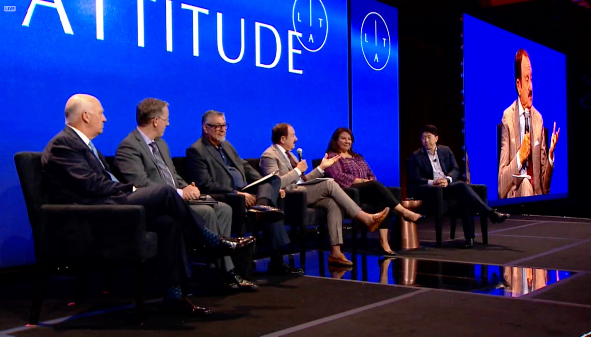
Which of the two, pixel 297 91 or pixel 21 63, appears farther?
pixel 297 91

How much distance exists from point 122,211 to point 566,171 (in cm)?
1113

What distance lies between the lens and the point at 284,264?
4.36 metres

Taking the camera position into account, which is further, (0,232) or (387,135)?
(387,135)

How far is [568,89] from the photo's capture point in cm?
1248

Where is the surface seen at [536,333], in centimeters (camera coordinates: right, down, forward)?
(101, 69, 272)

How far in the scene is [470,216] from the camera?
564cm

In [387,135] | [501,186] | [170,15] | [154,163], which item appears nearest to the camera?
[154,163]

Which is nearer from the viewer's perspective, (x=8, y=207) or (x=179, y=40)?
(x=8, y=207)

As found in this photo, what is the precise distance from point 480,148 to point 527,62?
7.43 feet

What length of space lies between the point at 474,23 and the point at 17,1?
22.7 ft

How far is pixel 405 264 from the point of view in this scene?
472 cm

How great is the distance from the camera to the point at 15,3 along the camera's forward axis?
12.9 feet

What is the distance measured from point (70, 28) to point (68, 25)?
0.03 m

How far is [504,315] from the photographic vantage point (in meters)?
3.05

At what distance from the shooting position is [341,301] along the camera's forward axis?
136 inches

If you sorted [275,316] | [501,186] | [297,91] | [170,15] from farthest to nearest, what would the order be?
[501,186]
[297,91]
[170,15]
[275,316]

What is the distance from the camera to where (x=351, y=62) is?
6.93 meters

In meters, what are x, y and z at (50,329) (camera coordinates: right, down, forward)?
(-1.10, 0.72, 2.91)

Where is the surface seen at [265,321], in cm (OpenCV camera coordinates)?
(-14, 71, 301)

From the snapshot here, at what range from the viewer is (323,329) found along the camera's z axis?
9.30 ft

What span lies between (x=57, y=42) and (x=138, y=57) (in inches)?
24.7

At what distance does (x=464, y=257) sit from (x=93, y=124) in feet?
10.0
